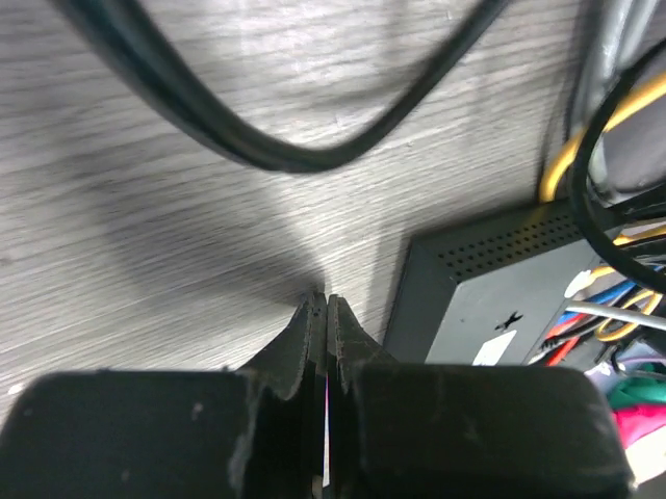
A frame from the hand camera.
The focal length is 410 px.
Pixel [34, 255] is how far from the camera? A rough figure will do.
0.09 m.

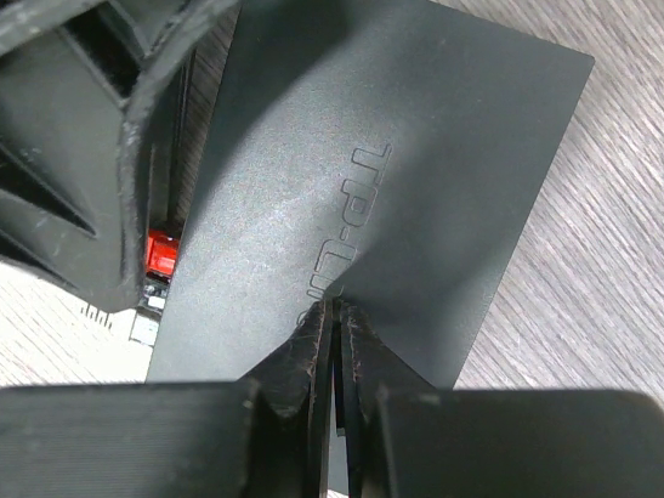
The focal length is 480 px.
Pixel [202, 226] is how far from the camera? A rough figure will do.
0.15 m.

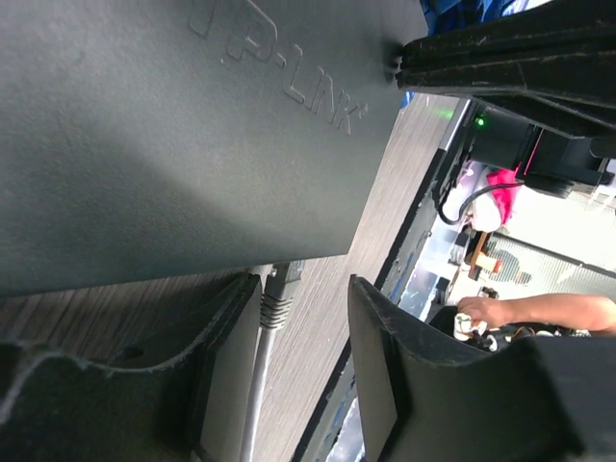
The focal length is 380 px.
Pixel [90, 348] is how far from the camera? A rough figure will do.
0.10 m.

